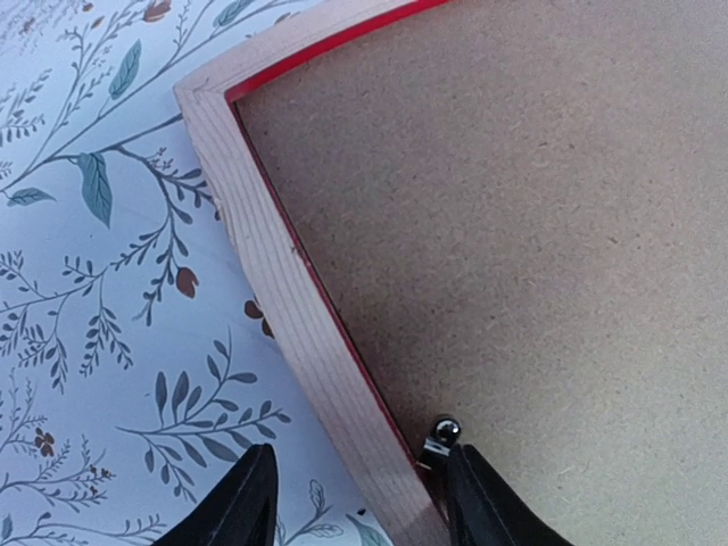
Camera distance of the spot at pixel <304, 388>, in cm?
10
Compare the depth of the spot at pixel <207, 215> and the spot at pixel <439, 394>. Which is farther?
spot at pixel <207, 215>
How far is the spot at pixel <669, 207> from me, looking through this camera, in cm?
10
How far do you reckon the spot at pixel <669, 207> is from the spot at pixel <256, 365>, in cm?
14
what depth is the spot at pixel <597, 80> at
In cm, please.
11
How much is the distance from the spot at pixel <604, 98> to the spot at pixel <439, 394>, in cm?
11
